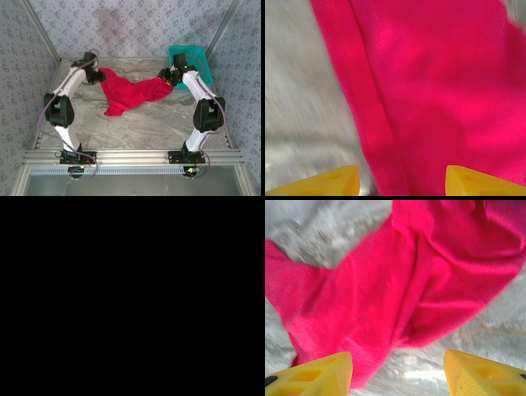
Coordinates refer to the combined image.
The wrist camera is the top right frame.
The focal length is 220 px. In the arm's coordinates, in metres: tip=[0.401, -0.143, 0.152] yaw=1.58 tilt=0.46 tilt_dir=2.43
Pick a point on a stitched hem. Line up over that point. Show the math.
Stitched hem: at (357, 88)
Spot straight below the gripper: (359, 116)
Error right in the image ~ -0.001 m
Error up in the image ~ 0.028 m
Image right, in the arm's axes = (cos(yaw), sin(yaw)) = (cos(1.58), sin(1.58)) = (-0.009, 1.000)
Image up, in the arm's axes = (-sin(yaw), cos(yaw)) = (-1.000, -0.009)
Move = error right * image right + error up * image up = -0.001 * (-0.009, 1.000) + 0.028 * (-1.000, -0.009) = (-0.028, -0.001) m
New position = tip + move = (0.401, -0.143) + (-0.028, -0.001) = (0.373, -0.144) m
Distance to move = sqrt((-0.028)**2 + (-0.001)**2) = 0.028 m
Lined up before the move (within 0.02 m)? 0.028 >= 0.02, so no
